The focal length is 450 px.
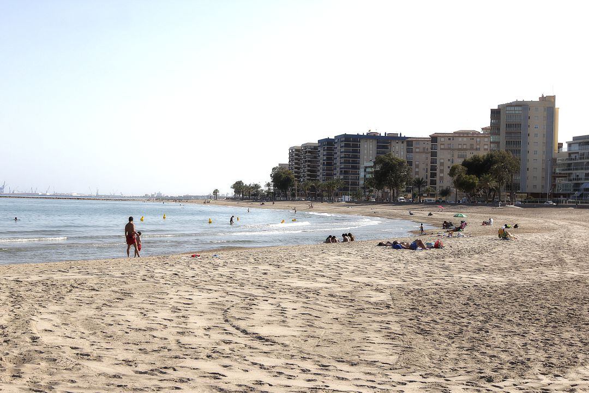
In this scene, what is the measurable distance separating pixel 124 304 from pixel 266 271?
17.7ft

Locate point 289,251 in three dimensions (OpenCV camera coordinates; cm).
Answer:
(-21, 245, 2019)

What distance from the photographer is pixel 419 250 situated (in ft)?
64.5

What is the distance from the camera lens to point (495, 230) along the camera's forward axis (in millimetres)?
34969

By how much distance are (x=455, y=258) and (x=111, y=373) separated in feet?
47.4

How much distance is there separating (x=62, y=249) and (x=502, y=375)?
2494 centimetres

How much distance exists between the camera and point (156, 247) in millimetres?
26266

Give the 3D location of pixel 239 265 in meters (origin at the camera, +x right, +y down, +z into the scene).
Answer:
(-1.81, 2.25, 14.77)

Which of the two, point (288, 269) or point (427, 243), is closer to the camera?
point (288, 269)

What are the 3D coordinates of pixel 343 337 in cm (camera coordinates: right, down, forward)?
(76, 216, 697)

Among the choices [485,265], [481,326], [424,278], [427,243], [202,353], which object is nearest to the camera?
[202,353]

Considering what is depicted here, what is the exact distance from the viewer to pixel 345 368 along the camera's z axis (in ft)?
18.6

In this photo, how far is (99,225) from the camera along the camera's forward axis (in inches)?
1802

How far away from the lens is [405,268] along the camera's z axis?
1422cm

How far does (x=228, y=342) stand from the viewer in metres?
6.51

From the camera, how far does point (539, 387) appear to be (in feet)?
16.8

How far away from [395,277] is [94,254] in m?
16.4

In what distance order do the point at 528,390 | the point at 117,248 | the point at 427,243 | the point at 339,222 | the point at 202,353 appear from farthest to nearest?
the point at 339,222, the point at 117,248, the point at 427,243, the point at 202,353, the point at 528,390

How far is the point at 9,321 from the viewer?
24.0ft

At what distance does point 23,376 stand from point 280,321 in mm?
3886

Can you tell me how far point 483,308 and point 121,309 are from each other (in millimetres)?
6998

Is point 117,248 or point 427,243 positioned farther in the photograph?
point 117,248

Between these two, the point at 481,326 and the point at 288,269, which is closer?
the point at 481,326
